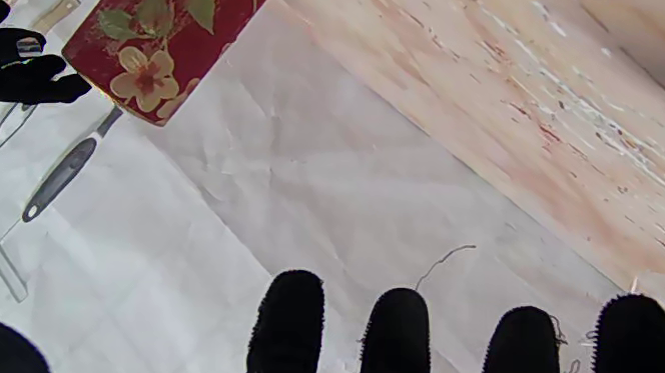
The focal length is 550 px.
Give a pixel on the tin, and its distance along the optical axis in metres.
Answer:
(173, 10), 0.451 metres

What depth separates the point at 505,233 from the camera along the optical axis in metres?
0.58

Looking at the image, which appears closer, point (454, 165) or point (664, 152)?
point (664, 152)

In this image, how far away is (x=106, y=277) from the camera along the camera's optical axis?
0.68 metres

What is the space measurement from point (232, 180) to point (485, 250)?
309mm

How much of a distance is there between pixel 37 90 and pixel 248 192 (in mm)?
256

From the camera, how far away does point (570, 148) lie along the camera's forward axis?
28.8 centimetres

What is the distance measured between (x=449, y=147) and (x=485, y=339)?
0.686 feet

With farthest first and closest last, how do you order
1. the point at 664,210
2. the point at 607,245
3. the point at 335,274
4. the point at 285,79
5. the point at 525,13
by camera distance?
the point at 285,79
the point at 335,274
the point at 607,245
the point at 664,210
the point at 525,13

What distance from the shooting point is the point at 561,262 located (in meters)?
0.56

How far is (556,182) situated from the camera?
0.37 meters

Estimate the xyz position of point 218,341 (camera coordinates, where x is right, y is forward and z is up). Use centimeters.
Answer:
(-12.8, 62.1, -17.8)

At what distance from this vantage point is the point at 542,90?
9.82 inches

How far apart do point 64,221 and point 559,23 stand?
689mm

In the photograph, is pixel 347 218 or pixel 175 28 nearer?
pixel 175 28

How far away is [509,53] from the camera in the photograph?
24.3cm

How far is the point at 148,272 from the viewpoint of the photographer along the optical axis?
0.67 metres

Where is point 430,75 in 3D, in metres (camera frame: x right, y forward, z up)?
(0.070, 0.389, 0.077)
